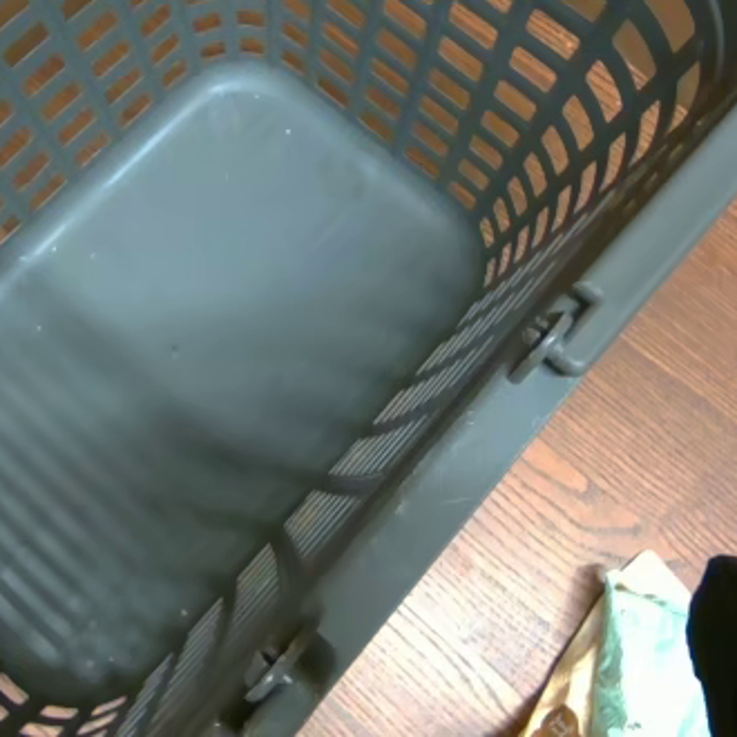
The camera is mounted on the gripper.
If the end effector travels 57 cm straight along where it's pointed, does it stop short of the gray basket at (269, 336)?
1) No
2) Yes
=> 1
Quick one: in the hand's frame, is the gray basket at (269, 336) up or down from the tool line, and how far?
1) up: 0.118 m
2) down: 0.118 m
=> 2
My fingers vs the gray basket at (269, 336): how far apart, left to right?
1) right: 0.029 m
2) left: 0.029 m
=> 2
